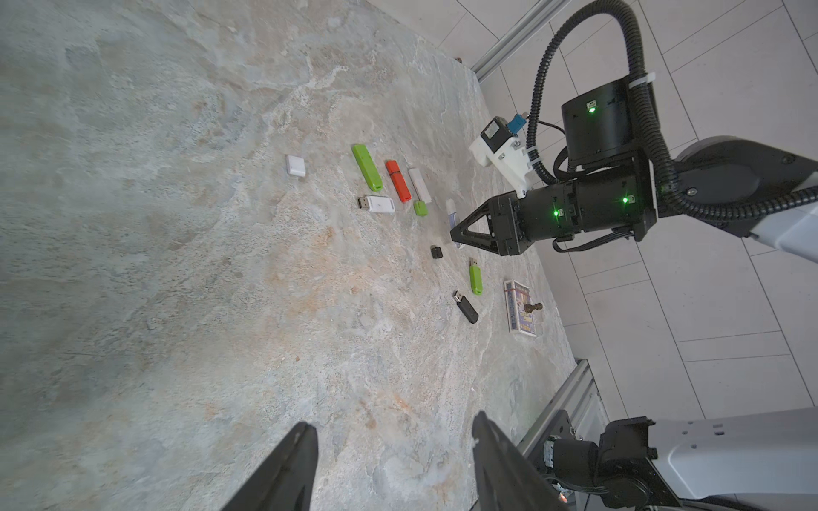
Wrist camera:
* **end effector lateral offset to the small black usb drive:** Right 100mm
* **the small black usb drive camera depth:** 408mm
